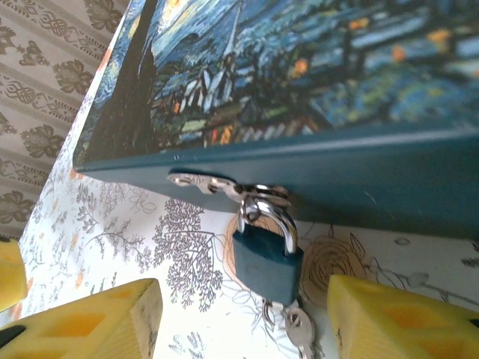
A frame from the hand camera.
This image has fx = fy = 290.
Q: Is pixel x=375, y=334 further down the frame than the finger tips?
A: yes
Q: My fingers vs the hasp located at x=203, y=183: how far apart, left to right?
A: left: 1.1 centimeters
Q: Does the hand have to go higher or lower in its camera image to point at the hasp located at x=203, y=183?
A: up
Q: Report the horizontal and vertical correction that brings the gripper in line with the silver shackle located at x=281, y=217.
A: right: 1.0 centimeters, then up: 2.6 centimeters
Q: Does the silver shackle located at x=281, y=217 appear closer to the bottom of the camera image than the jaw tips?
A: no
